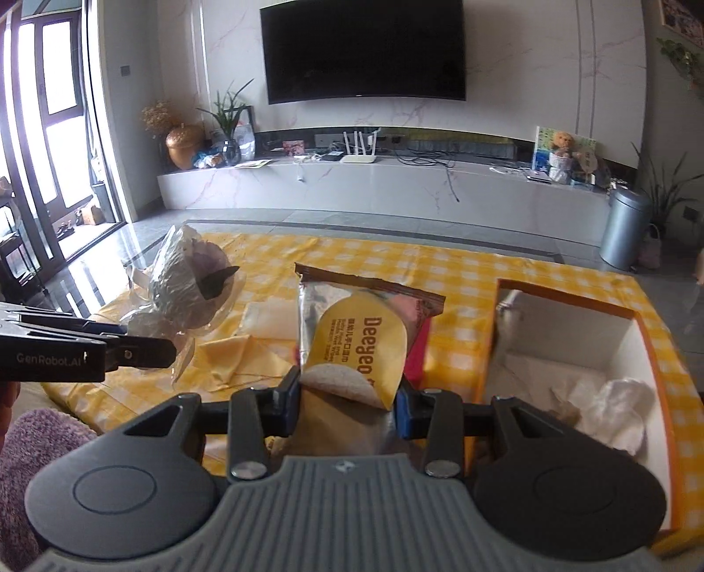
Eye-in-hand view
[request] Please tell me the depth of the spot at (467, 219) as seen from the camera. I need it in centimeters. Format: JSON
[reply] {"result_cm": 172.9}
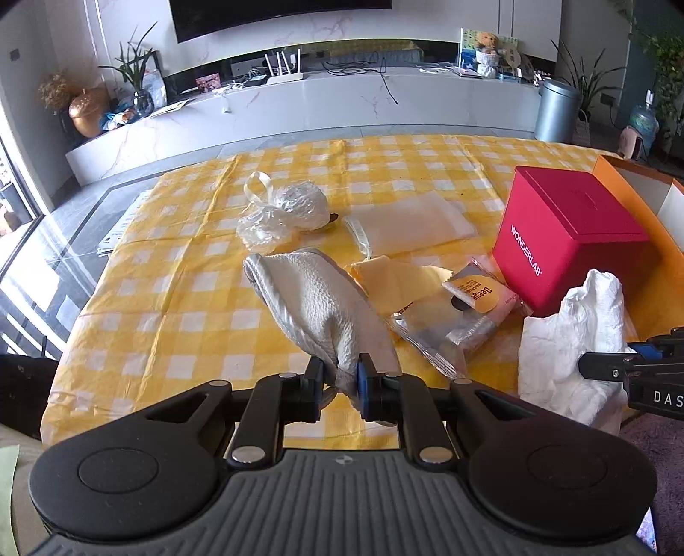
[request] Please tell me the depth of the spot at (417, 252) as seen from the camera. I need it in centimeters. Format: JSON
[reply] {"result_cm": 36.3}
